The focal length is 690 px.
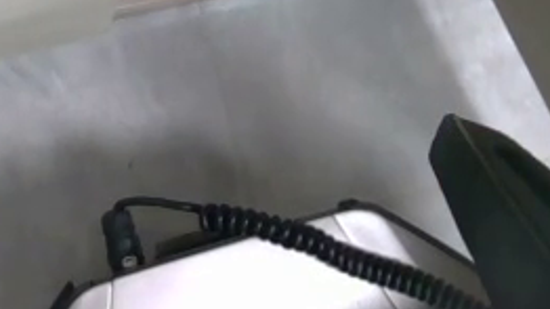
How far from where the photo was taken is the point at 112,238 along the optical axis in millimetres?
518

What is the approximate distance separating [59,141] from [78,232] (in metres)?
0.100

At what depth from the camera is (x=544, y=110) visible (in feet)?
2.969

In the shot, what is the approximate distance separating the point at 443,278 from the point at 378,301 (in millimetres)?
56

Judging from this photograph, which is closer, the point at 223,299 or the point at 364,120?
the point at 223,299

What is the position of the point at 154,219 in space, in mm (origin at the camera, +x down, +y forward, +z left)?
(52, 544, 97)

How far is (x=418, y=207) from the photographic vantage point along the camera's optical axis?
0.839 metres

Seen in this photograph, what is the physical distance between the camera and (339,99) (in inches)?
32.74

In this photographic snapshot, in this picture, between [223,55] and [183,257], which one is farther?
[223,55]

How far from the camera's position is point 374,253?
1.741 feet

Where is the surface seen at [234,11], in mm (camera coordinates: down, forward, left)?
(-166, 811, 50)

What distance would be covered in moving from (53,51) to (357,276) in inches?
16.43

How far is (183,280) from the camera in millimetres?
490

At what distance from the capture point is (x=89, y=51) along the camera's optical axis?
29.22 inches

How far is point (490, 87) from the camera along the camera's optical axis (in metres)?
0.894

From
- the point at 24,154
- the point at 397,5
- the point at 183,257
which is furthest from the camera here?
the point at 397,5

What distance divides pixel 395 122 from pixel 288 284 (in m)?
0.386

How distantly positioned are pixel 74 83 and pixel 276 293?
14.22 inches

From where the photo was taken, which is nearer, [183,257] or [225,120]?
[183,257]

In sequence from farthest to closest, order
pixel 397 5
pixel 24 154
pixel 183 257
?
pixel 397 5 > pixel 24 154 > pixel 183 257

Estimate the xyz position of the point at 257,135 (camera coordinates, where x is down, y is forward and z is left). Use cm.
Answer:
(-2.1, 79.3, 2.3)

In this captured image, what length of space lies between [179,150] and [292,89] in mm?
153

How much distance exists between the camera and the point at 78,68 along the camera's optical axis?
2.412 ft
